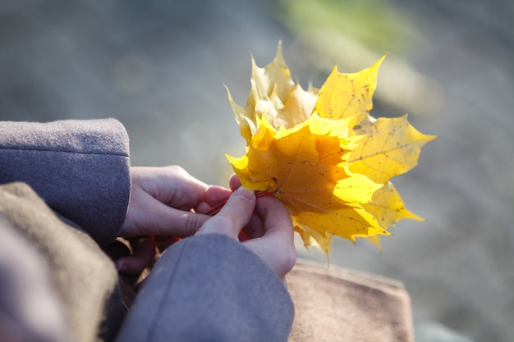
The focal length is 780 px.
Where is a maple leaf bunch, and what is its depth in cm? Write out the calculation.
Location: (325, 152)
Endpoints: (251, 84), (420, 218)
Span in the image = sqrt((420 - 251)**2 + (218 - 84)**2) = 216 px
Actual span ~ 19.0 cm
Distance = focal length * actual span / span in the image = 780 * 19.0 / 216 = 68.6 cm
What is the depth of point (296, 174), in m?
0.67
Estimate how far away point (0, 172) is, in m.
0.62
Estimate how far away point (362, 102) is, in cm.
69.1
